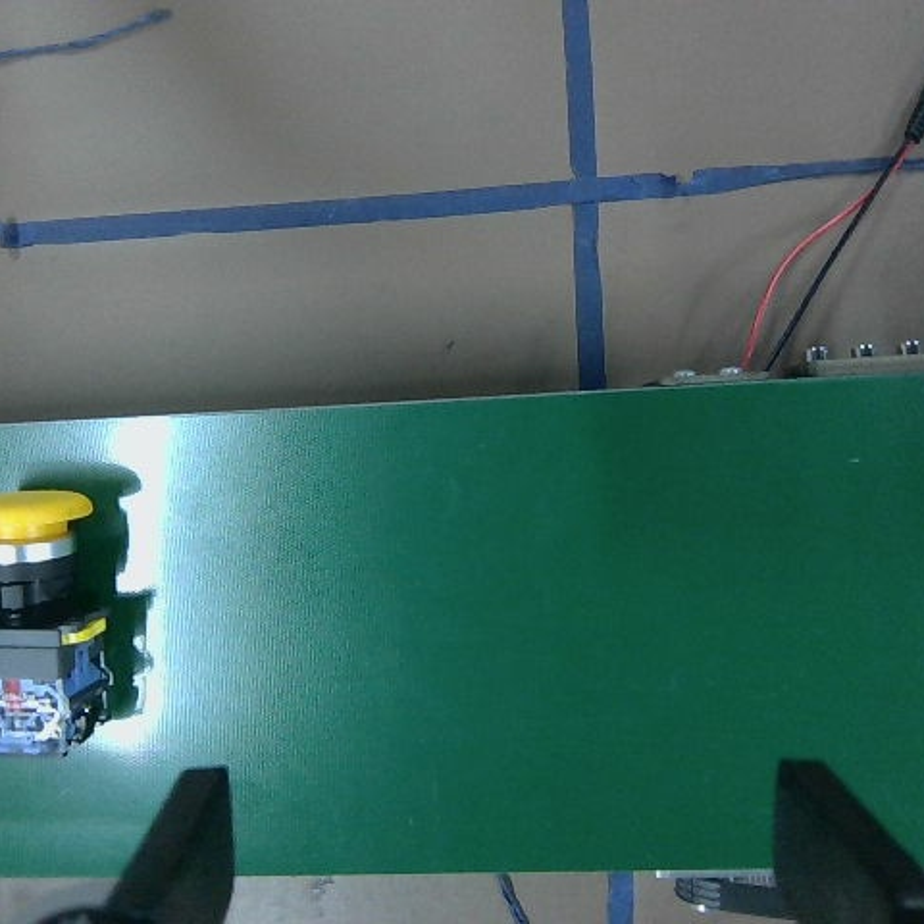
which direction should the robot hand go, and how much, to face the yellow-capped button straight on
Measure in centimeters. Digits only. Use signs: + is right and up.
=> -14.1, +2.8
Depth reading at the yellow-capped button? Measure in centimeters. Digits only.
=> 27.9
